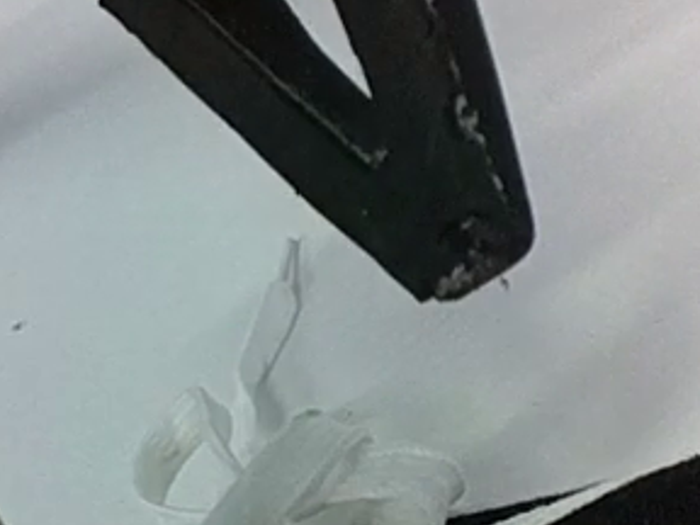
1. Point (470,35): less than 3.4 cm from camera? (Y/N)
N
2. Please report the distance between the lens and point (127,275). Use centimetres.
About 24.6 cm from the camera.
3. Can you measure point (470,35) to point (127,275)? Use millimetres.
They're about 198 mm apart.
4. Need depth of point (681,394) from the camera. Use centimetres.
The camera is 17.5 cm from point (681,394).
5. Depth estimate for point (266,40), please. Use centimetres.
9.1 cm from the camera.
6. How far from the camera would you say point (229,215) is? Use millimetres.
Its depth is about 254 mm.
